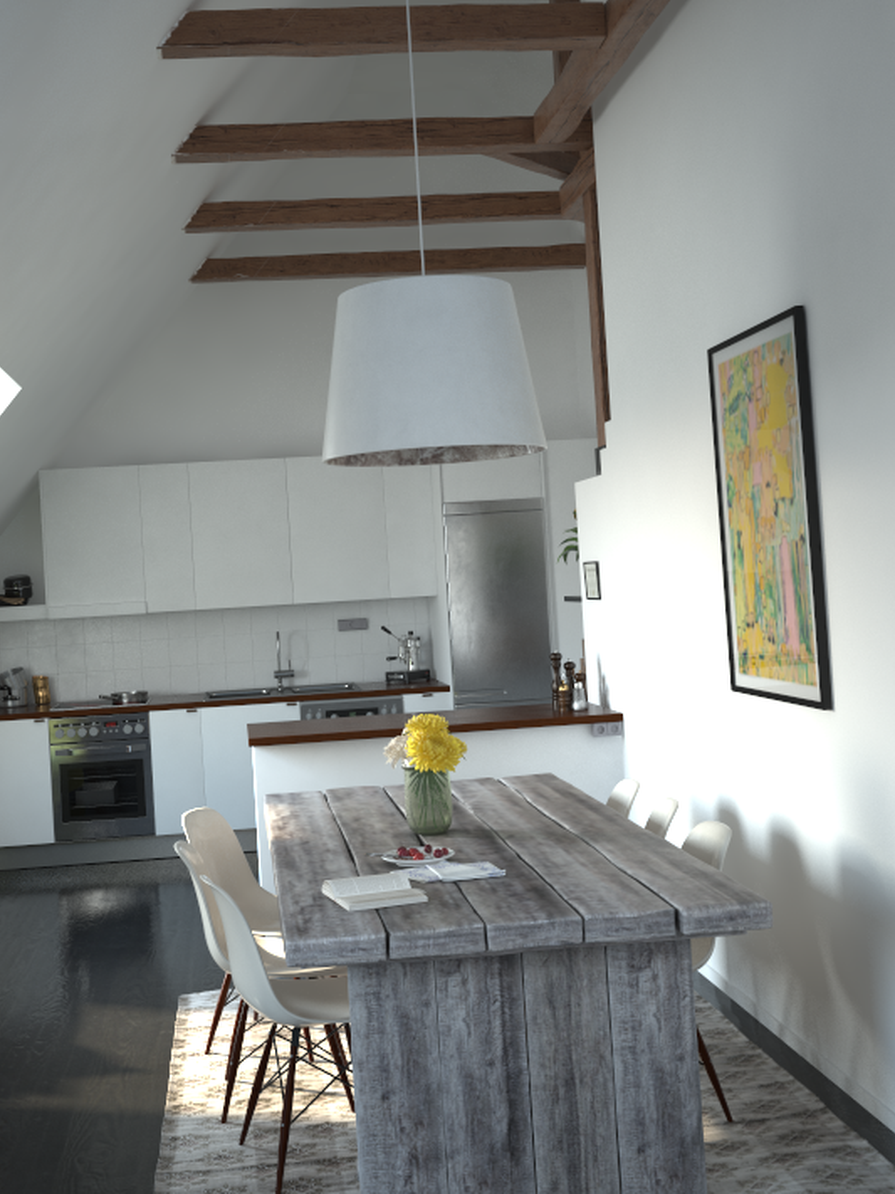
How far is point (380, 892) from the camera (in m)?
3.723
